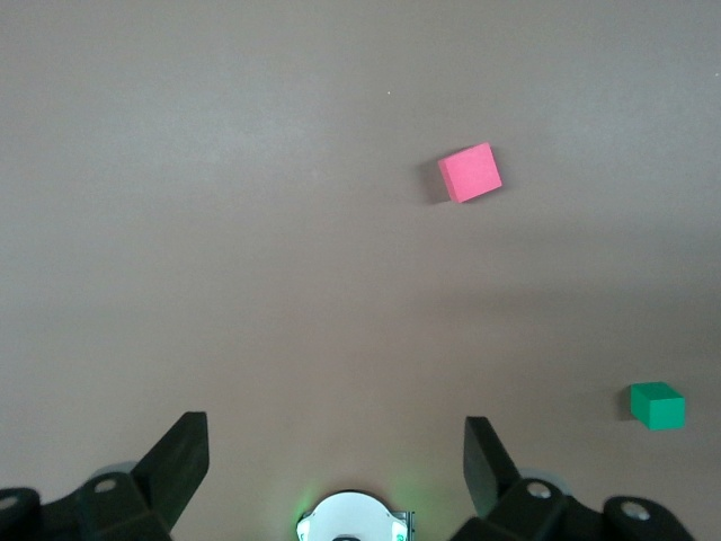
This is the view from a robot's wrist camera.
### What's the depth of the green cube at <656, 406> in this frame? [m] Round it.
0.63 m.

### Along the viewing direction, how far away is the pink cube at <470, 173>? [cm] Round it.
56 cm.

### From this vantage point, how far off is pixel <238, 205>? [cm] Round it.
64 cm.

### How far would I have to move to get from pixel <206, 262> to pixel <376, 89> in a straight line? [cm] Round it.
35 cm.

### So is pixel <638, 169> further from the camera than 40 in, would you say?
No.

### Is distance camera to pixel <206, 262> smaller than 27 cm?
No.

